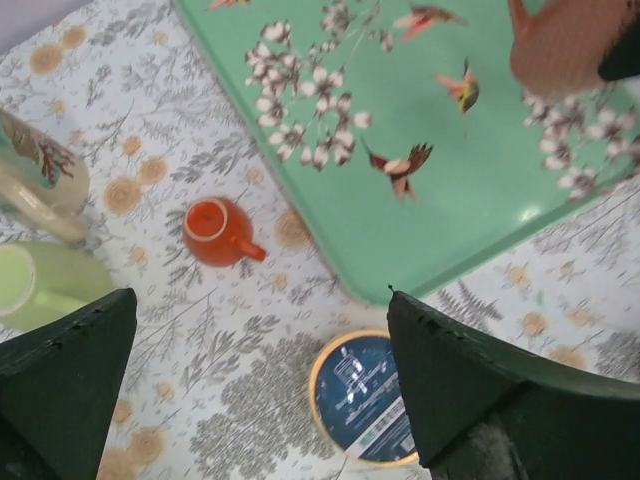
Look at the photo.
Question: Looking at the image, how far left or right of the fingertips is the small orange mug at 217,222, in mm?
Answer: The lateral shift required before the jaws line up with the small orange mug at 217,222 is 38 mm to the left.

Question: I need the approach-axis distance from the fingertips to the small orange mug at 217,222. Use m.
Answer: Depth-wise, along the approach, the small orange mug at 217,222 lies in front of the fingers by 0.167 m.

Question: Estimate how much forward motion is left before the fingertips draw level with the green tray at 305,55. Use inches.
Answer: The forward distance from the fingertips along the approach axis to the green tray at 305,55 is 14.0 in.

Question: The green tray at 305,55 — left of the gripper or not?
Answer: nope

